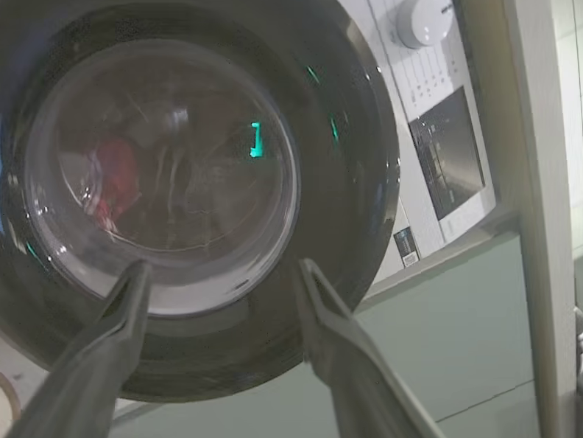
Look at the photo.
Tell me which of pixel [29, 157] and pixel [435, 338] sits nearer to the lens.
pixel [29, 157]
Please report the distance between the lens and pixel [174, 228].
46.0 cm
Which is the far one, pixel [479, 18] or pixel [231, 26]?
pixel [479, 18]
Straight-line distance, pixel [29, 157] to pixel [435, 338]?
67.1 cm
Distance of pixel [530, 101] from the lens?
46.2 cm
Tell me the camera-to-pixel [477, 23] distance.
43.8 cm
